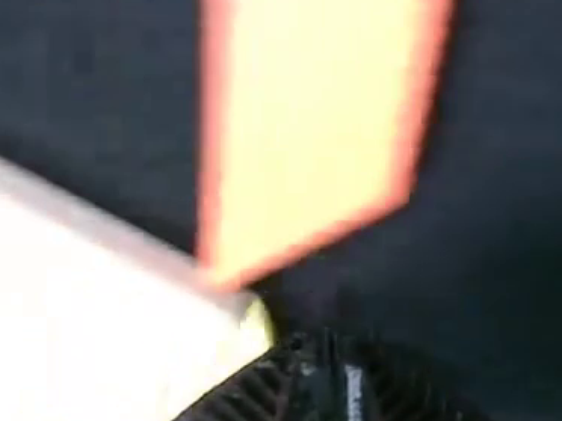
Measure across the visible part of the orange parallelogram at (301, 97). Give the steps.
Actual size ~ 3.5 cm
Opposite edges: (199, 96), (432, 100)
Size in the image = sqrt((432 - 199)**2 + (100 - 96)**2) = 233 px
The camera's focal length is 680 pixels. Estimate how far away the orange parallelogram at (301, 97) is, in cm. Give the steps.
Depth = focal length * actual size / size in the image = 680 * 3.5 / 233 = 10.2 cm
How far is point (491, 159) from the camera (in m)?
0.10
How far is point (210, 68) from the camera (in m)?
0.10
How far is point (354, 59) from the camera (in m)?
0.10
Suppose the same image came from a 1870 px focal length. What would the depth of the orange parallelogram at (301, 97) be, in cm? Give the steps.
Depth = focal length * actual size / size in the image = 1870 * 3.5 / 233 = 28.1 cm
